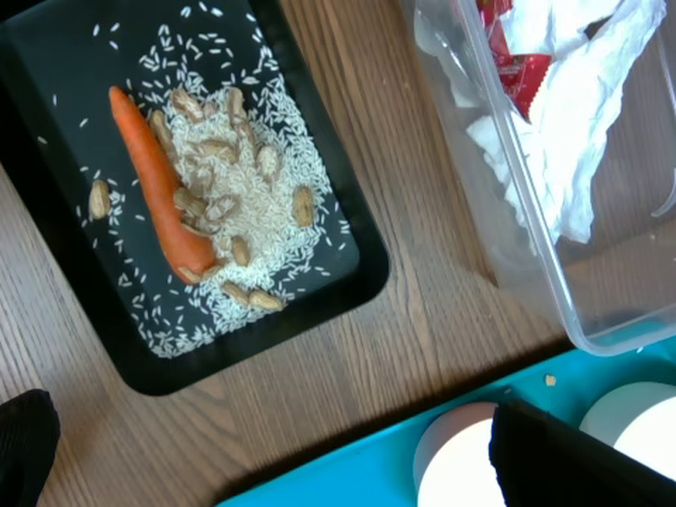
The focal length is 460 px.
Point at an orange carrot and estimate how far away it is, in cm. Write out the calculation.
Pixel: (188, 251)
Opposite edges: (110, 96), (200, 274)
Size in the image = sqrt((200 - 110)**2 + (274 - 96)**2) = 199 px
Real size ~ 13.1 cm
Depth = focal length * real size / size in the image = 460 * 13.1 / 199 = 30.3 cm
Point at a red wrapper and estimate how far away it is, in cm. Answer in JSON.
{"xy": [523, 69], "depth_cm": 26.3}
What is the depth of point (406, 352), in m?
0.342
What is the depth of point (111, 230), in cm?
31.7
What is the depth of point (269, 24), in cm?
29.7
